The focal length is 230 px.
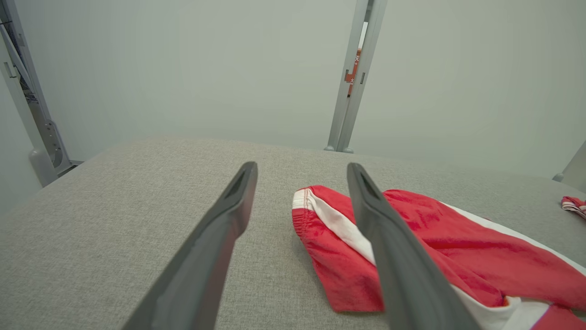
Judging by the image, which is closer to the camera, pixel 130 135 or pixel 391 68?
pixel 391 68

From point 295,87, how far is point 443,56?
45.9 cm

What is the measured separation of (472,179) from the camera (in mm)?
437

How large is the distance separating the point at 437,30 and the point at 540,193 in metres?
0.492

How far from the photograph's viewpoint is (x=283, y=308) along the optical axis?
189 mm

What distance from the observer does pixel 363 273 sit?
17.9 centimetres

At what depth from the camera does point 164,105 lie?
2.428ft

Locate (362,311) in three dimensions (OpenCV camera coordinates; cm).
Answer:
(6.1, 13.7, 19.3)

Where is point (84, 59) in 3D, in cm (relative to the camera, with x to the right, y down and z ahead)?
(-65.2, -30.6, 66.8)

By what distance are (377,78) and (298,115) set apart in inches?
10.76

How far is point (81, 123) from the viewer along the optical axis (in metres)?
0.769

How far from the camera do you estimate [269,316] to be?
0.182m

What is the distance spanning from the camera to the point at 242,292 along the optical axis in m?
0.196

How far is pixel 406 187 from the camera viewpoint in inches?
14.43

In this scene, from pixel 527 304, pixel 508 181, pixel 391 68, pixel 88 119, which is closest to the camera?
pixel 527 304

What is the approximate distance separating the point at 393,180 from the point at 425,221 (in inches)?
5.54

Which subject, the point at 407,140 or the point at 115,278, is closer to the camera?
the point at 115,278

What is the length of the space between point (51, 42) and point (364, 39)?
95.6 cm

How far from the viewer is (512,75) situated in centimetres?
68.7

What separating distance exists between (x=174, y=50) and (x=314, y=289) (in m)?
0.738

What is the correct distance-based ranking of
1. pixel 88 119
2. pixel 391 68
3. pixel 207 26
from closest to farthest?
pixel 207 26, pixel 391 68, pixel 88 119

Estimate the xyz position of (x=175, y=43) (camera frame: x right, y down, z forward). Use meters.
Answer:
(-0.349, -0.336, 0.651)

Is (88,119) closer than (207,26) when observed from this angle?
No
